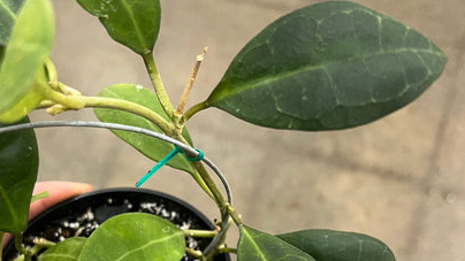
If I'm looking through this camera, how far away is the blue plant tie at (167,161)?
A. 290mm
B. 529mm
B. 529mm
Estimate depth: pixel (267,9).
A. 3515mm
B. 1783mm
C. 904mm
C. 904mm
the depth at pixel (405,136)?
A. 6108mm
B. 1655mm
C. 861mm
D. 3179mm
C. 861mm
